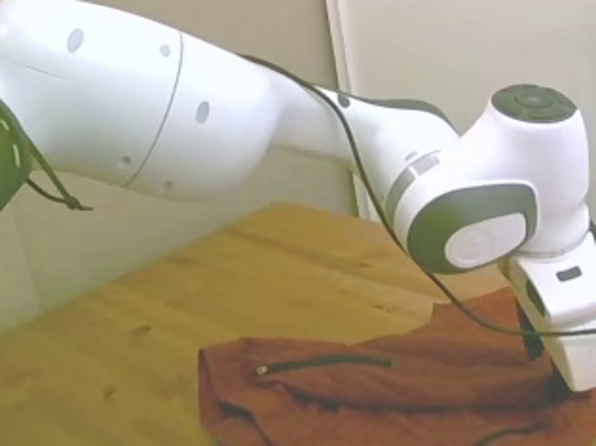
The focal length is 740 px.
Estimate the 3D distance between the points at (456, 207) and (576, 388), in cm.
21.1
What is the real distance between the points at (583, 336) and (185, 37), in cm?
40.2
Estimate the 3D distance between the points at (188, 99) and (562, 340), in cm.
37.2
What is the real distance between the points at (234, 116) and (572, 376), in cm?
37.5
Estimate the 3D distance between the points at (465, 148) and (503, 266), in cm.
14.5
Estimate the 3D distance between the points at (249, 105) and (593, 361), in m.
0.370
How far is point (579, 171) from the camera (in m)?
0.600
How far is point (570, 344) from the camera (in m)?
0.618
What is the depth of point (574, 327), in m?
0.621
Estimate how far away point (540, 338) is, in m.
0.797
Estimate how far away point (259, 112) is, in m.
0.476
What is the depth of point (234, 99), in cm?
46.1
